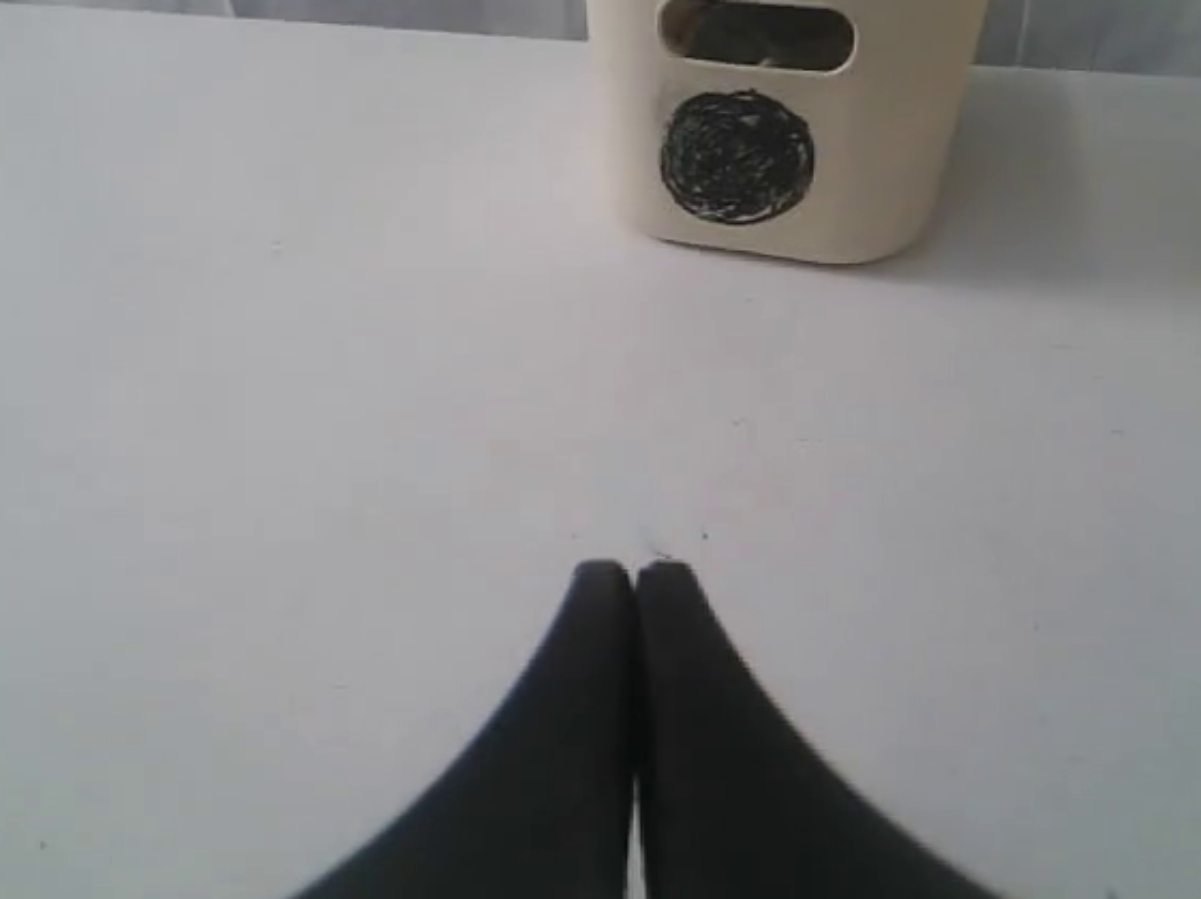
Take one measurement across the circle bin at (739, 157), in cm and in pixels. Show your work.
True size: about 15.0 cm
Edge pixels: (598, 77), (966, 77)
Size in pixels = 966 - 598 = 368 px
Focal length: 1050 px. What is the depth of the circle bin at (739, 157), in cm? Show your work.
Depth = focal length * true size / size in pixels = 1050 * 15.0 / 368 = 42.8 cm
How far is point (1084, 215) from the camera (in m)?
0.547
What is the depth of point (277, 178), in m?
0.574
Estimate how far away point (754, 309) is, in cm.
46.8
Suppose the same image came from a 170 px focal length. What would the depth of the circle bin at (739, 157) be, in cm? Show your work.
Depth = focal length * true size / size in pixels = 170 * 15.0 / 368 = 6.9 cm
